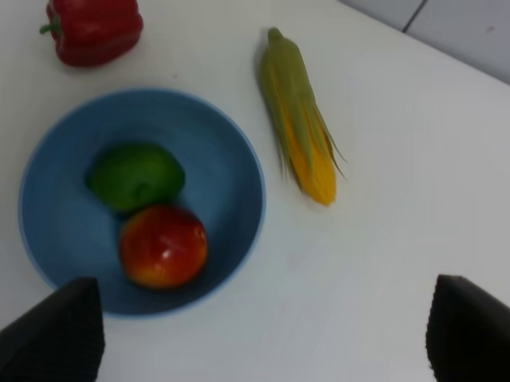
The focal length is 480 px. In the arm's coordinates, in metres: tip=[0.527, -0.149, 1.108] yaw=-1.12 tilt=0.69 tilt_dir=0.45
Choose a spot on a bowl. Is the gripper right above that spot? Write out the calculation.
Bowl: at (69, 231)
Going straight down, the gripper lands at: (246, 332)
Offset right in the image ≈ -0.159 m
Offset up in the image ≈ 0.088 m
Image right, in the arm's axes = (cos(yaw), sin(yaw)) = (cos(-1.12), sin(-1.12)) = (0.436, -0.900)
Image up, in the arm's axes = (-sin(yaw), cos(yaw)) = (0.900, 0.436)
Move = offset right * image right + offset up * image up = -0.159 * (0.436, -0.900) + 0.088 * (0.900, 0.436) = (0.010, 0.181) m
New position = tip + move = (0.527, -0.149) + (0.010, 0.181) = (0.537, 0.032) m
Distance to move = sqrt(0.010^2 + 0.181^2) = 0.181 m
Lined up (within 0.02 m)? 0.181 >= 0.02, so no
